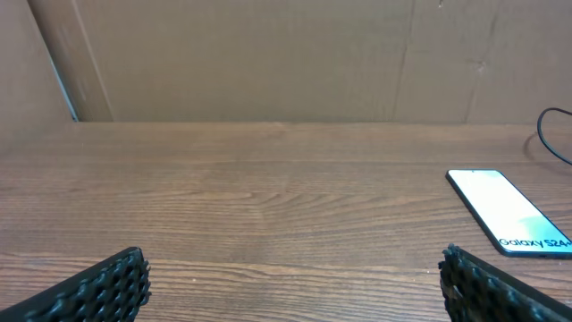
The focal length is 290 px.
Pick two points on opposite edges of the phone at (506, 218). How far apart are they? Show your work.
Physical size ≈ 15.0 cm
Opposite edges: (456, 170), (546, 257)
Size in pixels = √((546 - 456)² + (257 - 170)²) = 125 px
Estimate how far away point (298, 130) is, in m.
0.581
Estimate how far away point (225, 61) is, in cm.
58.0
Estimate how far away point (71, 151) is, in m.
0.532
